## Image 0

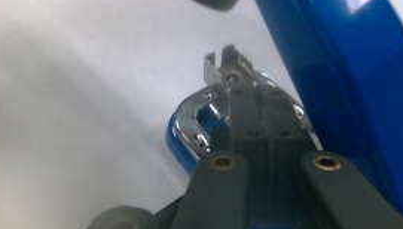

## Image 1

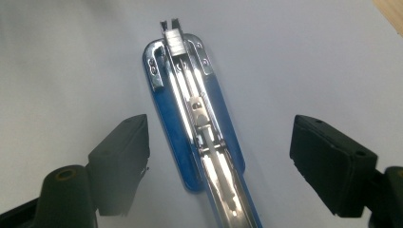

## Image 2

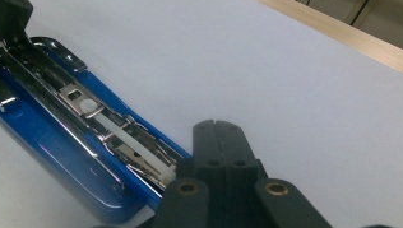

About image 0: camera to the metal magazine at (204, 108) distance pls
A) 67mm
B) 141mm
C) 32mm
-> B
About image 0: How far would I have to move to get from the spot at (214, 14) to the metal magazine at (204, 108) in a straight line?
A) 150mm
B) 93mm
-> B
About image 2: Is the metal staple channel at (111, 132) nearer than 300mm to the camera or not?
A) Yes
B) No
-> A
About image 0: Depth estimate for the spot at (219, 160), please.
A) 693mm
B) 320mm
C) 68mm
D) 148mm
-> C
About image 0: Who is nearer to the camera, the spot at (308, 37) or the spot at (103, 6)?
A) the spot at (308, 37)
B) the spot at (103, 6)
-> A
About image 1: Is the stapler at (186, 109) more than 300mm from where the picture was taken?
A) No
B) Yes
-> A
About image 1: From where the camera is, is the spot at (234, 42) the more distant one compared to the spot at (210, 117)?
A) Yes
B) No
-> A
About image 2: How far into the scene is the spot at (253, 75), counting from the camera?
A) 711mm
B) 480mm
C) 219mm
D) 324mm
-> C
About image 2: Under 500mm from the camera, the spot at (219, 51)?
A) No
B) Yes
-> B
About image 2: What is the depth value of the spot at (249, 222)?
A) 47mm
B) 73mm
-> B
